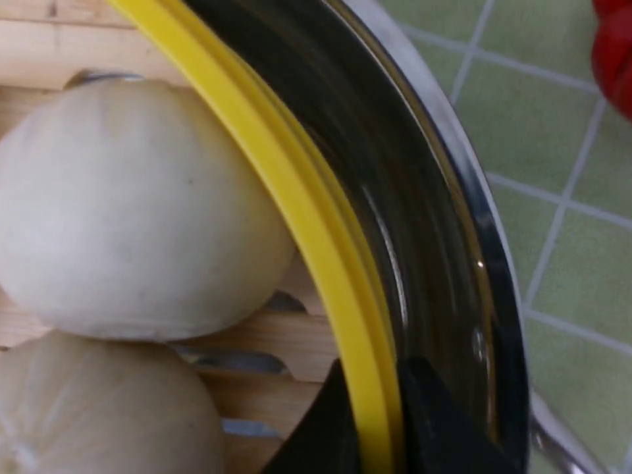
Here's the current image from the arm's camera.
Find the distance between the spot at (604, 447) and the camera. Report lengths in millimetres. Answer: 191 millimetres
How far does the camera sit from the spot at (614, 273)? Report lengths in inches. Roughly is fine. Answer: 8 inches
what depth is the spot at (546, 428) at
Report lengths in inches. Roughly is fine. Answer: 8 inches
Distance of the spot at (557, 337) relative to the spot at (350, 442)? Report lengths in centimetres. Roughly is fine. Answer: 14 centimetres
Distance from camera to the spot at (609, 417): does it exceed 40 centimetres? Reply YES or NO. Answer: NO
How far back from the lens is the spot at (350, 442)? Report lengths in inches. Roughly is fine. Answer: 3 inches
